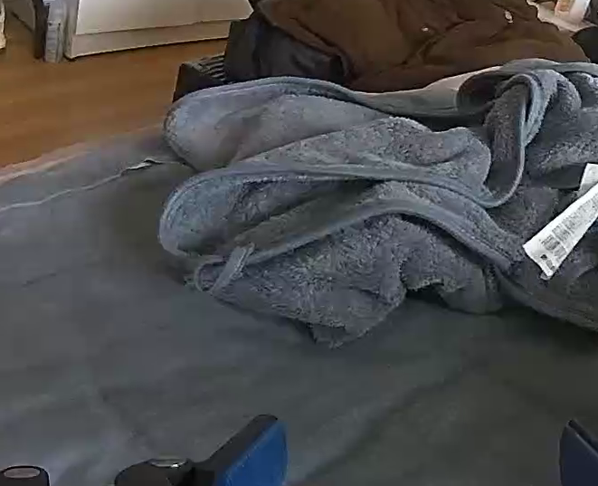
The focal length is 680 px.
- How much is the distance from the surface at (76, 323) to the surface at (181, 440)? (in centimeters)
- 8.1 cm
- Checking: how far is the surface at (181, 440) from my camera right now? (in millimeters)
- 268 mm
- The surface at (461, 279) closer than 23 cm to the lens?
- No
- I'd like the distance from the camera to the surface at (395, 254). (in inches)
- 12.9 in
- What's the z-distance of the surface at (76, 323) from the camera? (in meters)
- 0.308 m
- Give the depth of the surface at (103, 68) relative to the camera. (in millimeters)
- 1710 mm
